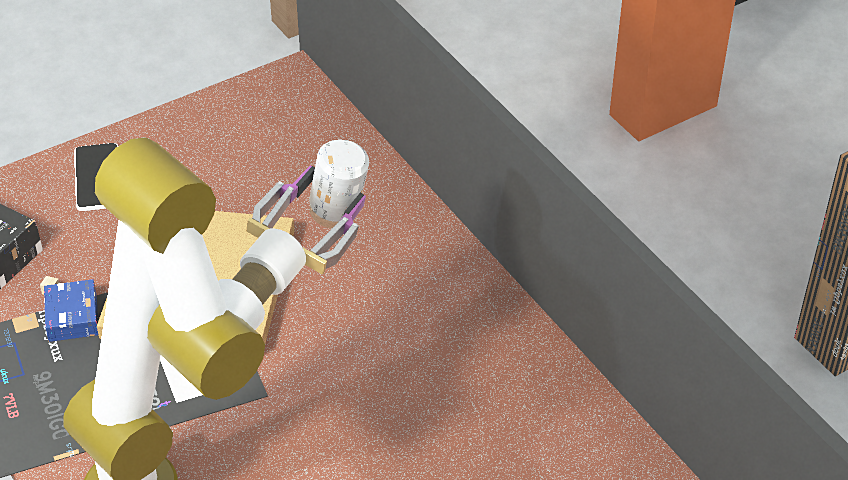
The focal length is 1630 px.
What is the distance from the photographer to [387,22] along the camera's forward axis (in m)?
2.440

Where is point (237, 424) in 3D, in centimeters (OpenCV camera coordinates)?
(-25.4, 25.1, 221.5)

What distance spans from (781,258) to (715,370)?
1757 millimetres

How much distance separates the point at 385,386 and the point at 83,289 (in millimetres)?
463

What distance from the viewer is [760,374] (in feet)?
6.324

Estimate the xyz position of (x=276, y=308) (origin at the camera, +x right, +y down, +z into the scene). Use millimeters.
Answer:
(-214, 99, 2364)

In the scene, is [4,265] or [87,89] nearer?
[4,265]

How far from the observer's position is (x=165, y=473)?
2114 millimetres

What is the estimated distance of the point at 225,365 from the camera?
6.065 ft

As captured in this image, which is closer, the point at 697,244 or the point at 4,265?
the point at 4,265

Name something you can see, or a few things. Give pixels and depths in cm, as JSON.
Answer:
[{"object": "box", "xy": [71, 310], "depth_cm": 231.5}]

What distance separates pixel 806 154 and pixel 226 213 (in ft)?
6.351

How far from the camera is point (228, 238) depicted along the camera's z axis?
242.0cm

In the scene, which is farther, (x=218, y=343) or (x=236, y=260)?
(x=236, y=260)

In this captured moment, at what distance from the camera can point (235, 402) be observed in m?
2.239

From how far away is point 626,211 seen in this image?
3807 millimetres

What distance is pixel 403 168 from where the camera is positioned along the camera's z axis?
2573 millimetres

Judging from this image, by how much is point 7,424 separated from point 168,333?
469mm
